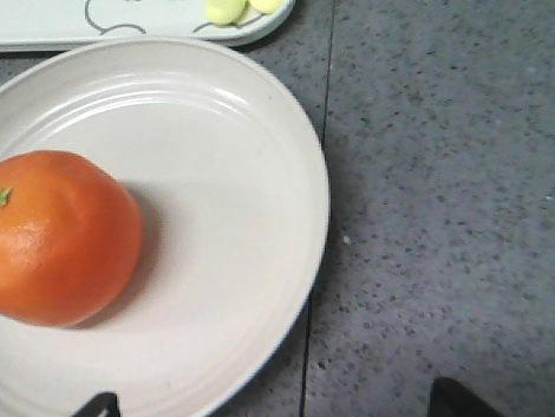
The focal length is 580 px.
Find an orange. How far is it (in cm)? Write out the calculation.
Location: (45, 236)
Opposite edges: (0, 312), (97, 167)
Size in the image = √((97 - 0)² + (312 - 167)²) = 174 px
Physical size ≈ 6.7 cm
Distance = focal length · physical size / size in the image = 580 · 6.7 / 174 = 22.3 cm
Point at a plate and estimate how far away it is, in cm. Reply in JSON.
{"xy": [216, 212], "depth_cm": 26.3}
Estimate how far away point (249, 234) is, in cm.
25.3
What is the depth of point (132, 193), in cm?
27.9
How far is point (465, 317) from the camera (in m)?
0.220
